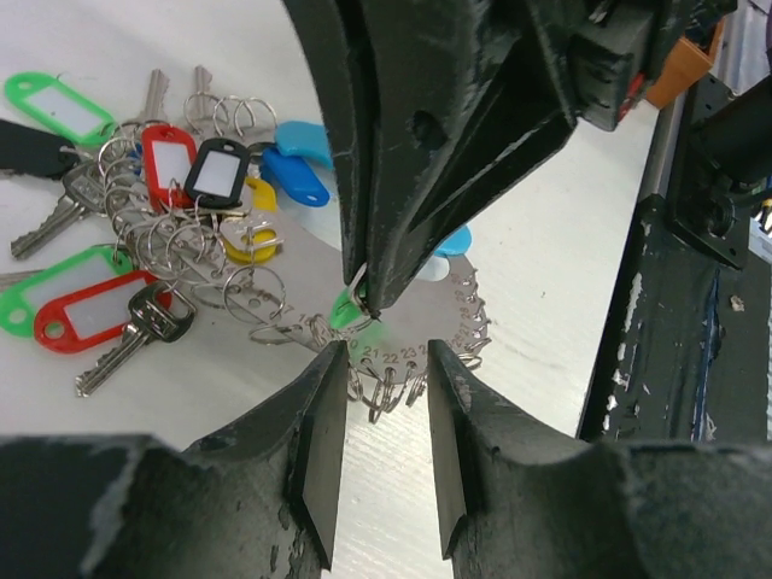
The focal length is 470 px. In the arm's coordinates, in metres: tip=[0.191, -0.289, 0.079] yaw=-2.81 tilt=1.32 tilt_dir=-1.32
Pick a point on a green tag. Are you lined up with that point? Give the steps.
Green tag: at (50, 101)
Spot straight below the gripper: (362, 371)
Offset right in the picture ≈ -0.139 m
Offset up in the picture ≈ 0.118 m
Picture right, in the arm's axes = (cos(yaw), sin(yaw)) = (cos(-2.81), sin(-2.81)) = (-0.946, -0.326)
Picture up, in the arm's axes = (-sin(yaw), cos(yaw)) = (0.326, -0.946)
Move = offset right × picture right + offset up × picture up = -0.139 × (-0.946, -0.326) + 0.118 × (0.326, -0.946) = (0.170, -0.066) m
New position = tip + move = (0.191, -0.289) + (0.170, -0.066) = (0.361, -0.355) m
Distance to move = √(0.170² + (-0.066)²) = 0.182 m
Lined up (within 0.02 m)? 0.182 ≥ 0.02, so no
